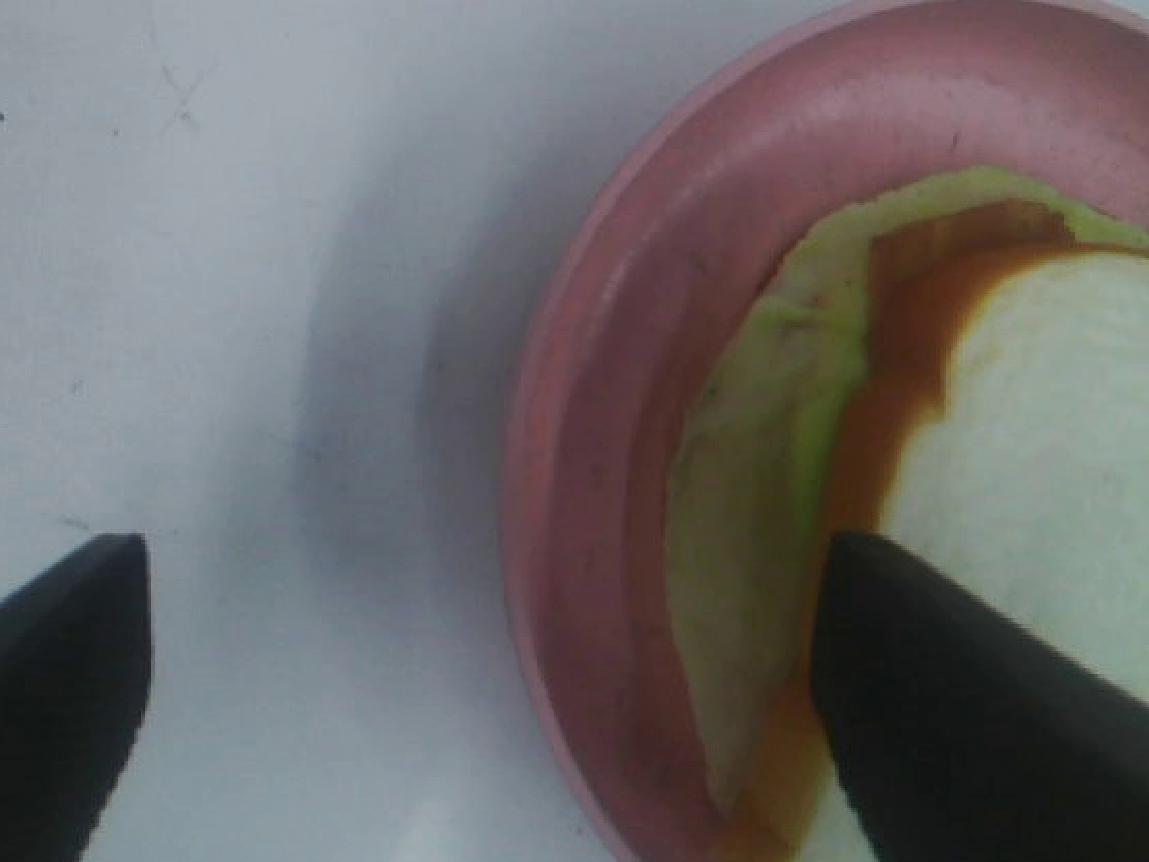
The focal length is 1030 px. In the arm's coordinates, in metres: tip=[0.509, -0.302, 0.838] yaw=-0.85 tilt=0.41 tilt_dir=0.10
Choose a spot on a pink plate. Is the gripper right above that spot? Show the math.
Pink plate: pixel (893, 89)
Where the gripper would land: (366, 479)
Error right in the image ≈ 0.112 m
Error up in the image ≈ 0.082 m
Image right, in the arm's axes = (cos(yaw), sin(yaw)) = (cos(-0.85), sin(-0.85)) = (0.660, -0.751)
Image up, in the arm's axes = (-sin(yaw), cos(yaw)) = (0.751, 0.660)
Move = error right × image right + error up × image up = 0.112 × (0.660, -0.751) + 0.082 × (0.751, 0.660) = (0.136, -0.030) m
Target = tip + move = (0.509, -0.302) + (0.136, -0.030) = (0.645, -0.332) m
Length of the move = √(0.136² + (-0.030)²) = 0.139 m
Lined up (within 0.02 m)? 0.139 ≥ 0.02, so no
